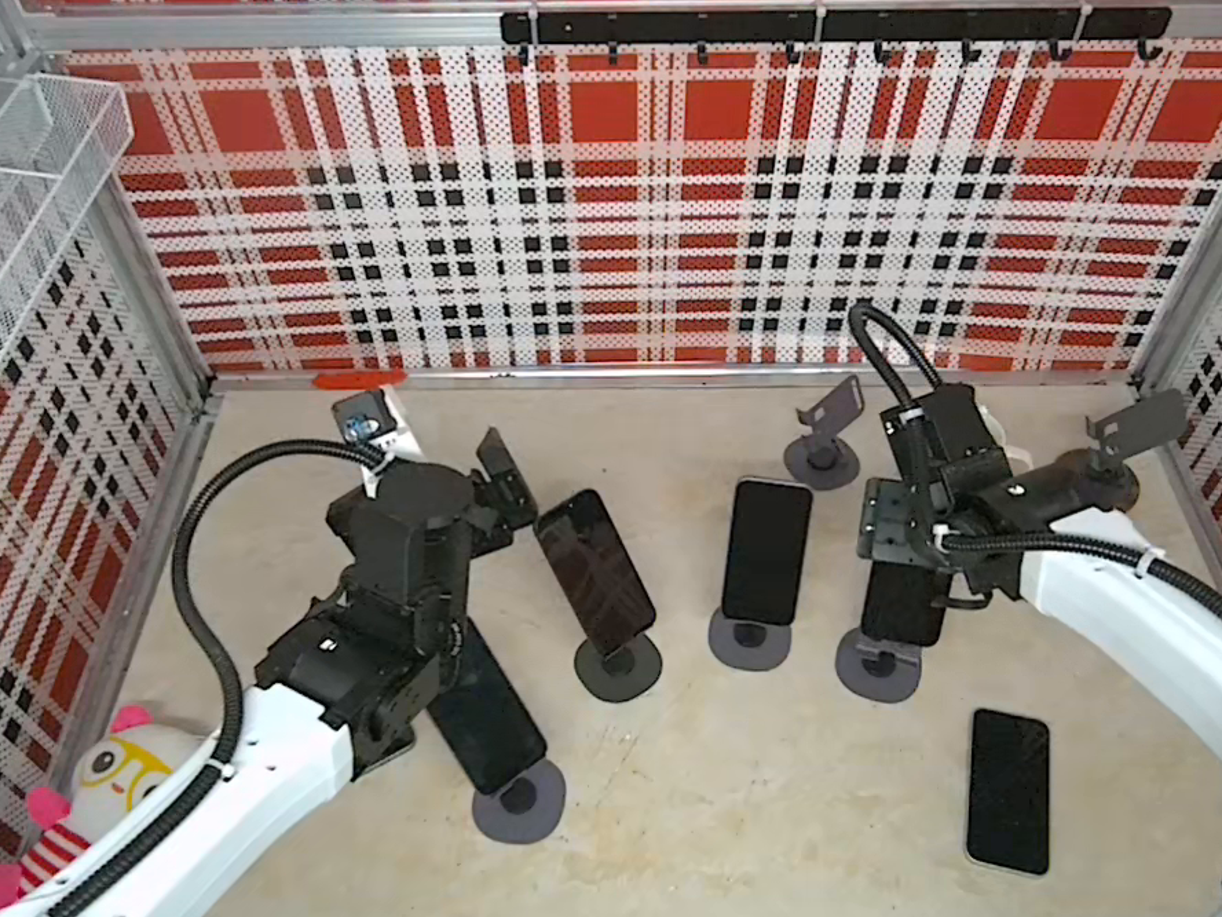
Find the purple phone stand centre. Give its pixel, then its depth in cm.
(820, 460), 114.3 cm
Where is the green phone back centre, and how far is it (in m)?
(769, 519), 0.909 m
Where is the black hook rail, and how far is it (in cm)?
(1056, 26), 89.9 cm
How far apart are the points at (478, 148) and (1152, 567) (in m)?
0.764
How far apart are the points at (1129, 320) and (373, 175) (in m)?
0.893
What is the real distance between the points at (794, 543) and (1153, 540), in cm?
44.1
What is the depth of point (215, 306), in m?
1.188
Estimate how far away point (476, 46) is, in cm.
95.0
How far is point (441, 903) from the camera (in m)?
0.849
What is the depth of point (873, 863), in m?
0.872
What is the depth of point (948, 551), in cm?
64.3
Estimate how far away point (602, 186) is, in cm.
108.0
